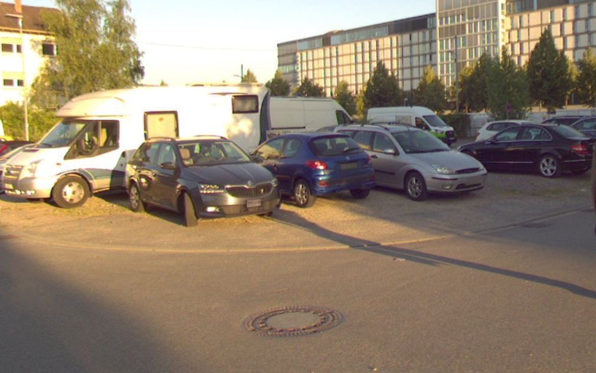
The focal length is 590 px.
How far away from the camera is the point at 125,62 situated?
48.8 m

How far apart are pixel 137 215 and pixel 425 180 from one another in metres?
5.62

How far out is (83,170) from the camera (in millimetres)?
13615

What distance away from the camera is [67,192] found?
13469 millimetres

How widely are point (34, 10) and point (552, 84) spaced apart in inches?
2207

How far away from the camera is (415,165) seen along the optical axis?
12.1 metres

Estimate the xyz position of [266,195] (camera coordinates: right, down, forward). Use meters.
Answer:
(-0.52, 0.14, 10.37)

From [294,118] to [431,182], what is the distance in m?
10.2

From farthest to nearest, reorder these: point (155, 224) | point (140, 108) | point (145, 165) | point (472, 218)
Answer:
point (140, 108) → point (145, 165) → point (155, 224) → point (472, 218)

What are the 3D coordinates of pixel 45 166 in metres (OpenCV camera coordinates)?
(-5.25, -0.45, 13.25)

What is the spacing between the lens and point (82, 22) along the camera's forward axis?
1828 inches

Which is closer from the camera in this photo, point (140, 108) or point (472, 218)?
point (472, 218)

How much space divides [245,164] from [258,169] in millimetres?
263

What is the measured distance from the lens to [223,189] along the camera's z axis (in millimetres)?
9699

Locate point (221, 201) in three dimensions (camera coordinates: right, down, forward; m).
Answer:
(-1.21, 0.22, 9.87)

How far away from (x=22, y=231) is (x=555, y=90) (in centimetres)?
6923

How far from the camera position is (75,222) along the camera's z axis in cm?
1141

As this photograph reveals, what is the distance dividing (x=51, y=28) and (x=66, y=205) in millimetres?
37667

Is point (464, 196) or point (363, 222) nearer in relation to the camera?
point (363, 222)

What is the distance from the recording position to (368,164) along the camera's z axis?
11.9 metres

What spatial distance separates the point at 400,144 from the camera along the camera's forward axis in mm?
12606

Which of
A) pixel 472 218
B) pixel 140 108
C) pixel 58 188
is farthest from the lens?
pixel 140 108

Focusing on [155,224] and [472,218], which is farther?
[155,224]
